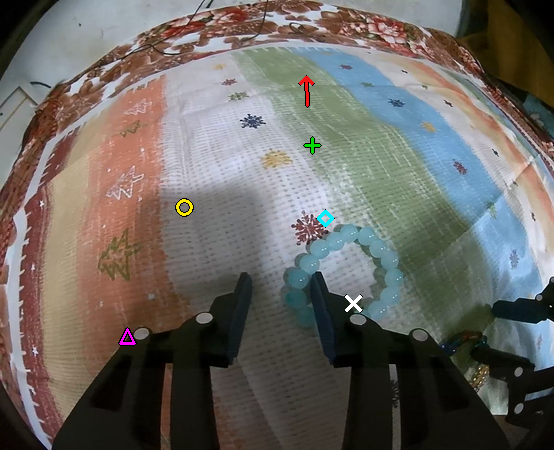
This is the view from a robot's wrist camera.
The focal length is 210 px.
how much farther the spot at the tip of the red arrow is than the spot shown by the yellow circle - 9 cm.
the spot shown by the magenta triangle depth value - 9 cm.
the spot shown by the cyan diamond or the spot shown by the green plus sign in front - The spot shown by the cyan diamond.
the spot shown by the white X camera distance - 11 cm.
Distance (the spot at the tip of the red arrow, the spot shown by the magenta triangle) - 32 cm.
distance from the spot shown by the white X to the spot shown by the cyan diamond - 5 cm.
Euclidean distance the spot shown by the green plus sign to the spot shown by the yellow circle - 11 cm.
